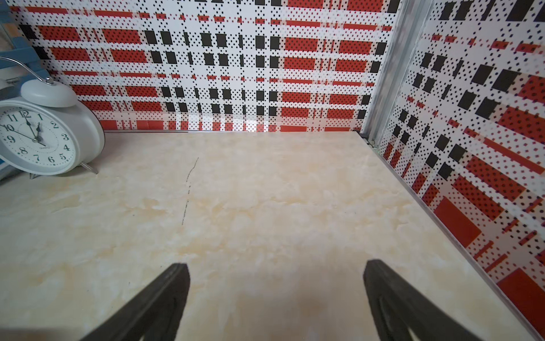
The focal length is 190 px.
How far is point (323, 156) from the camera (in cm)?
39.1
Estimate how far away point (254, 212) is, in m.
0.272
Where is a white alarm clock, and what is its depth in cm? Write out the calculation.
Location: (52, 139)
Endpoints: (52, 80), (52, 174)
Apparent size = 174 − 80 = 94 px
Real size ≈ 13.0 cm
Depth = focal length × real size / apparent size = 190 × 13.0 / 94 = 26.3 cm
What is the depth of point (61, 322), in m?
0.168
